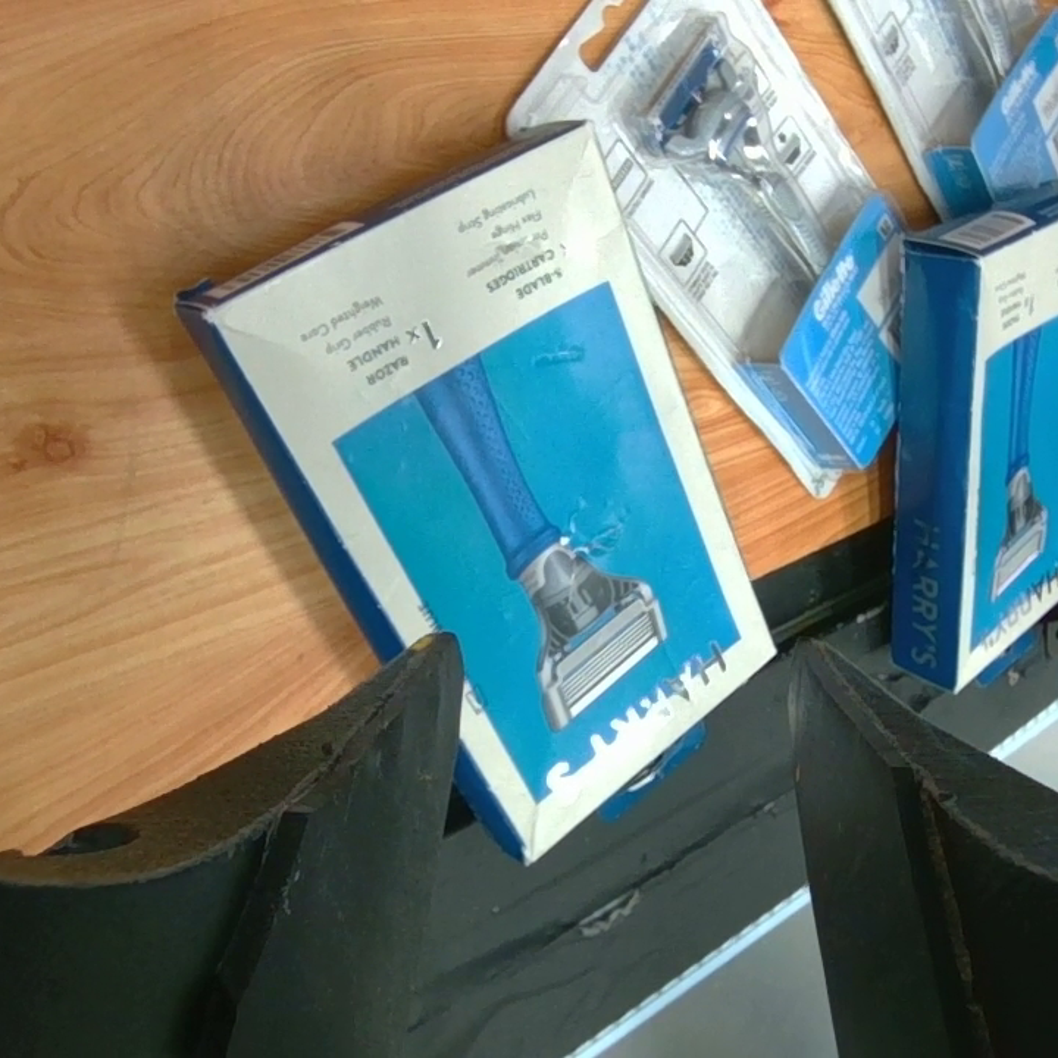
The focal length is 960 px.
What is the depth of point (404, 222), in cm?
22.8
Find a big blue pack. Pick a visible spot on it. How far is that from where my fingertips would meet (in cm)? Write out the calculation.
Where the fingertips would meet: pixel (625, 660), depth ≈ 14.9 cm
Big blue pack: pixel (437, 350), depth ≈ 24.3 cm
Ahead = object depth − fingertip depth = 24.3 − 14.9 = 9.4 cm
Right of the fingertips ≈ -4.9 cm
Down from the fingertips ≈ -6.7 cm
Total distance = √(ahead² + right² + down²) = √(9.4² + (-4.9)² + (-6.7)²) = 12.5 cm
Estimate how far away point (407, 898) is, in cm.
11.1
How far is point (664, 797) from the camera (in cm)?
37.1
